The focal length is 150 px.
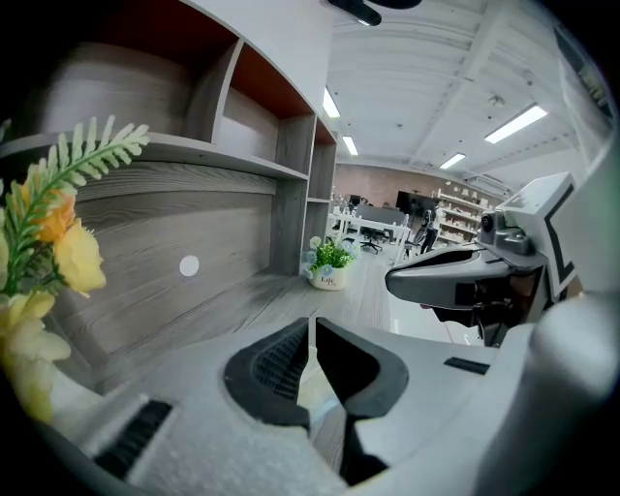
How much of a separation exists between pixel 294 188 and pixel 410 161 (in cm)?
507.2

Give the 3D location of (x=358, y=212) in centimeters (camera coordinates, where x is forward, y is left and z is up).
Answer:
(249.7, -84.8, 63.2)

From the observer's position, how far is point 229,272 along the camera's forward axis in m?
0.384

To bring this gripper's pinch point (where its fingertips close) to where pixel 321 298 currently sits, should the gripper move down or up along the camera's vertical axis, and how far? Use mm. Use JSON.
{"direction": "down", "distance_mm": 93}

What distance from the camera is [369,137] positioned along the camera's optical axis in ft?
10.042

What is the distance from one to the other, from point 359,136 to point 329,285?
421.4cm

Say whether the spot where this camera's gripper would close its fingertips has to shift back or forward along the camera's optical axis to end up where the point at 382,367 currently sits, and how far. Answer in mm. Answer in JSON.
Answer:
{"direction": "back", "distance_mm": 64}

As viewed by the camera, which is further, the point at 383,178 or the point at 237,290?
the point at 383,178

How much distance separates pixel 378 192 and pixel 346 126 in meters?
2.336

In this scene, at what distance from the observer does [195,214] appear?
0.260 m

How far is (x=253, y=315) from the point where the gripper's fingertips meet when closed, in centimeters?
27.2

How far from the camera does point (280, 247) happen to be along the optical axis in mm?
513

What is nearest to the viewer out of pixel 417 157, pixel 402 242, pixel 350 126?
pixel 402 242

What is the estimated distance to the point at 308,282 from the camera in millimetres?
483

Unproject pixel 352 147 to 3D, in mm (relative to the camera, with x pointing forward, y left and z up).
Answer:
(3286, -1057, 2601)

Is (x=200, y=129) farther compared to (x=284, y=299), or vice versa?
(x=284, y=299)

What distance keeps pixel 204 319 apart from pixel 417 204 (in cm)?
523.4

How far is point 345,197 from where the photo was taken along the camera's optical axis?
275.6 centimetres

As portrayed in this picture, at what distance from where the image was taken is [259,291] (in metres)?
0.404

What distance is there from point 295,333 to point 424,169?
555.7 cm

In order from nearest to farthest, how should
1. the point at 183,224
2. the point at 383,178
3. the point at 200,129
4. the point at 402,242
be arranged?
the point at 200,129 < the point at 183,224 < the point at 402,242 < the point at 383,178

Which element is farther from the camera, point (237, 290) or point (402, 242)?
point (402, 242)

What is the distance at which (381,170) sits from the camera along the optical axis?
4.197 metres

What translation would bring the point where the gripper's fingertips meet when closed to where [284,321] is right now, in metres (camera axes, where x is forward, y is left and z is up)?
(0.204, 0.070, -0.115)

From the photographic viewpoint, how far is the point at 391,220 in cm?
231.3

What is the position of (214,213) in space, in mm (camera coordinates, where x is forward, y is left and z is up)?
(304, 227, 81)

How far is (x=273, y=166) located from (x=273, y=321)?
0.336 m
